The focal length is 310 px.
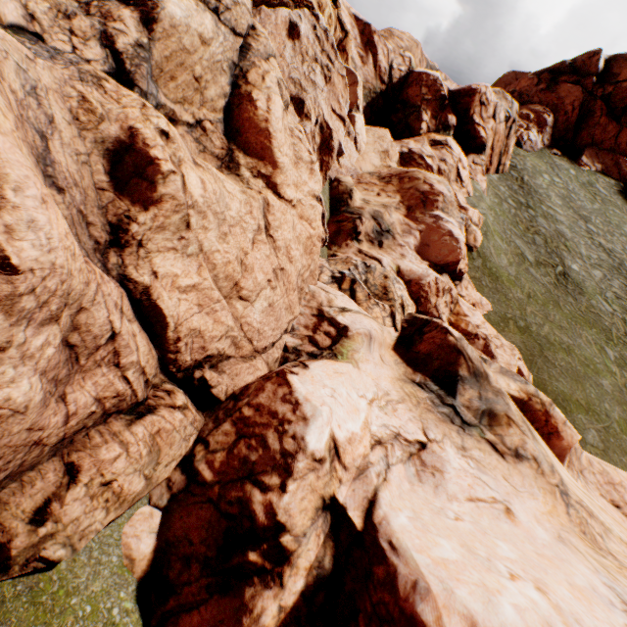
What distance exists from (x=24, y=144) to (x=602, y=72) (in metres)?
57.7

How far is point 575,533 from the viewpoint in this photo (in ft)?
22.8

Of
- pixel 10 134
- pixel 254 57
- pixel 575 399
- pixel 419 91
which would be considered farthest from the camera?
pixel 419 91

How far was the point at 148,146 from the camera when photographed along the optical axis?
5180 millimetres

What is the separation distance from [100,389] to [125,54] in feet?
18.6

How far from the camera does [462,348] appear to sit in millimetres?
10242

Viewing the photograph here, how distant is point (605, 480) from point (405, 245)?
1202 cm

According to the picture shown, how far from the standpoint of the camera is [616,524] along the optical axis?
338 inches

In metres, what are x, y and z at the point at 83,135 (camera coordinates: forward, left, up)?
(4.86, 3.56, 2.76)

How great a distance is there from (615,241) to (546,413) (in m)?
27.3

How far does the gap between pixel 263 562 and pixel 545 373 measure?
17.6 m

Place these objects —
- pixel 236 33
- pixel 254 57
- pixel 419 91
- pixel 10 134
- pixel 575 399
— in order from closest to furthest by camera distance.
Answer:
pixel 10 134, pixel 236 33, pixel 254 57, pixel 575 399, pixel 419 91

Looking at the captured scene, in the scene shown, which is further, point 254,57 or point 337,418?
point 254,57

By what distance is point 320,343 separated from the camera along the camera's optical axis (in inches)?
340

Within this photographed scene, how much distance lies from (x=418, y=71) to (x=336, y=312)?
24653 millimetres

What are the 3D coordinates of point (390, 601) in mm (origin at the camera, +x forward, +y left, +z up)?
(3934, -965, -3608)

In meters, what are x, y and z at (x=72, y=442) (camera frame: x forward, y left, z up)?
(4.79, 3.67, -1.97)

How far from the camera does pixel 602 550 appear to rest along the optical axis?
682 centimetres

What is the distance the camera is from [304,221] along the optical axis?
9109 millimetres

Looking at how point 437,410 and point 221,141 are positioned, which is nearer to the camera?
point 221,141

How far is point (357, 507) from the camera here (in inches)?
219

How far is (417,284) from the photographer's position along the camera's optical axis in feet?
43.3

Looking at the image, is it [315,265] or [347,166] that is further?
[347,166]
